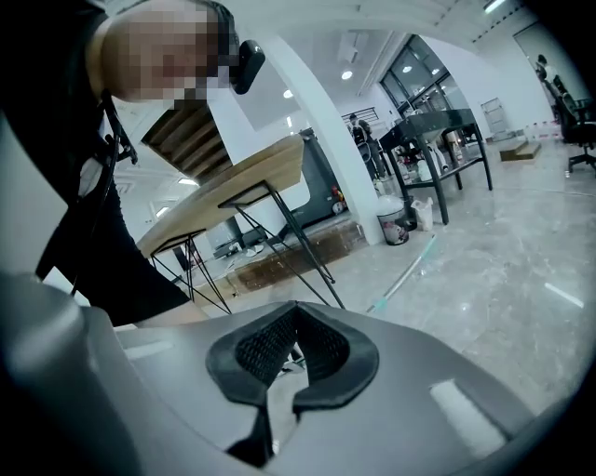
[request] Which of the spot at (x=414, y=295) or the bin at (x=395, y=227) is the shorter distance from the camera?
[reply] spot at (x=414, y=295)
[request] distance camera the spot at (x=213, y=248)
Answer in m. Number only.
[reply] 2.378
[request] For this image, determine the depth of the spot at (x=219, y=176). Answer in m. Number only.
[reply] 0.307
